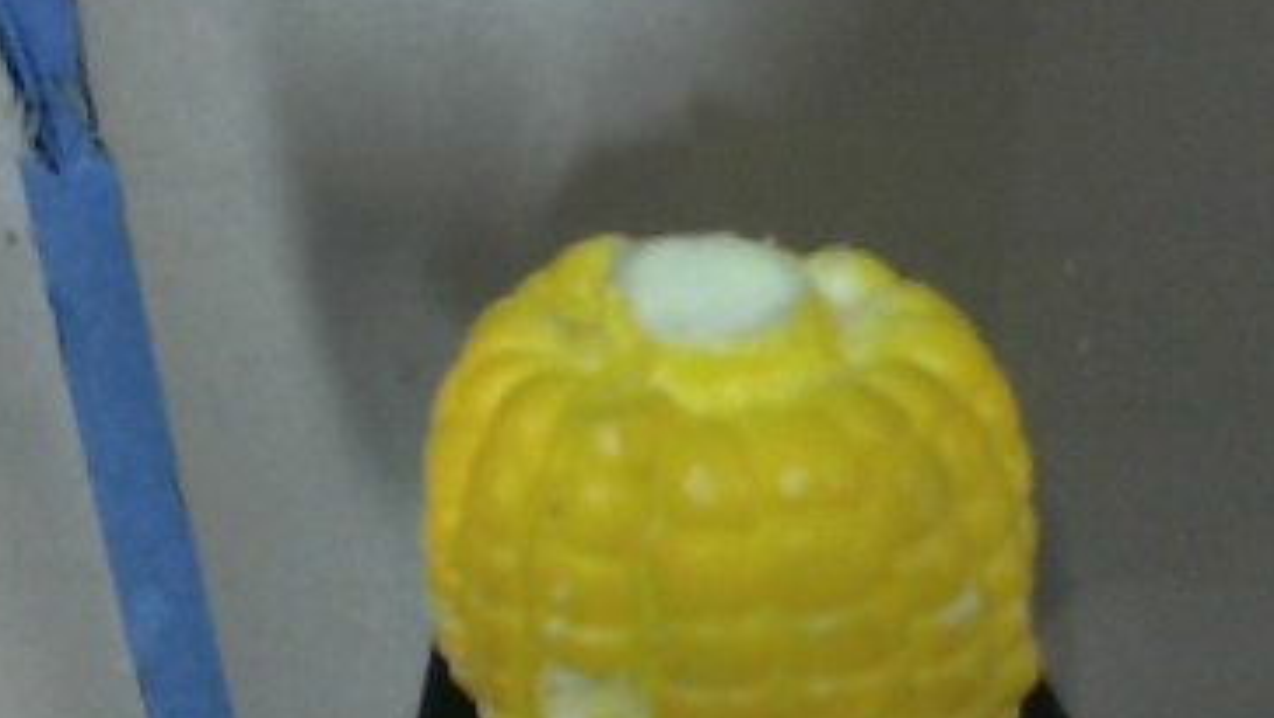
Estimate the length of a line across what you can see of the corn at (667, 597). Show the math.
True size ≈ 4.6 cm
Edges: (432, 597), (1027, 597)
Size in the image = 1027 - 432 = 595 px
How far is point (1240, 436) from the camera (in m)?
0.164
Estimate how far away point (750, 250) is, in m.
0.127
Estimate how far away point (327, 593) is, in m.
0.177
